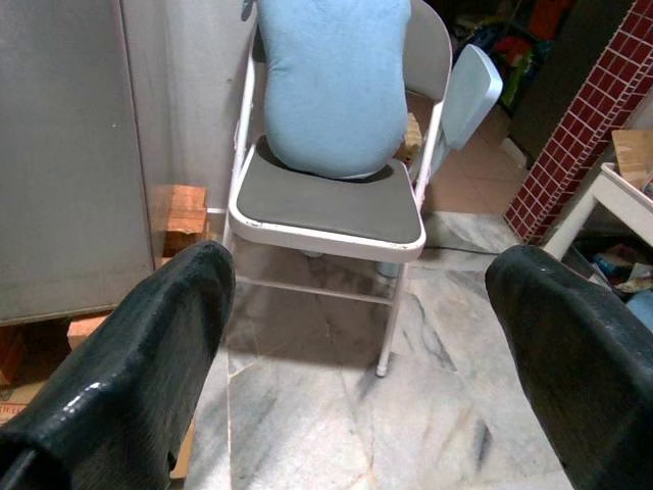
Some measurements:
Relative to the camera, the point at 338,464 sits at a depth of 33.1 inches.
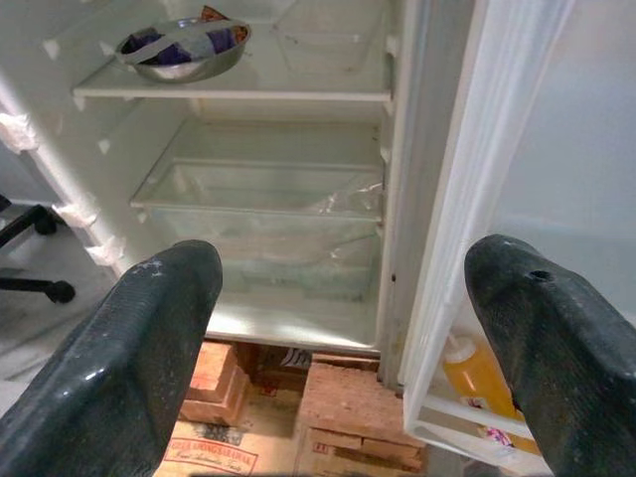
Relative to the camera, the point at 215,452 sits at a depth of 30.8 inches.
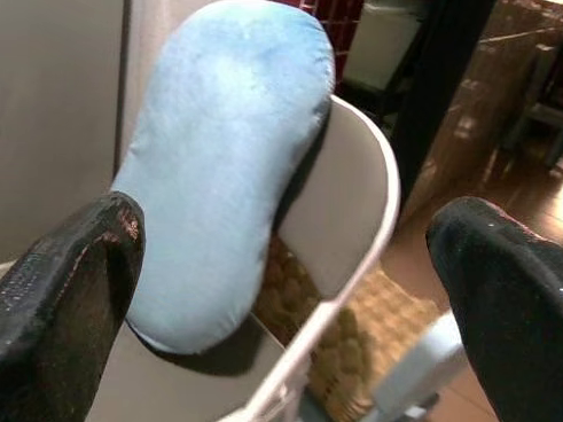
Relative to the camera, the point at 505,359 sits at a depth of 3.2 inches.
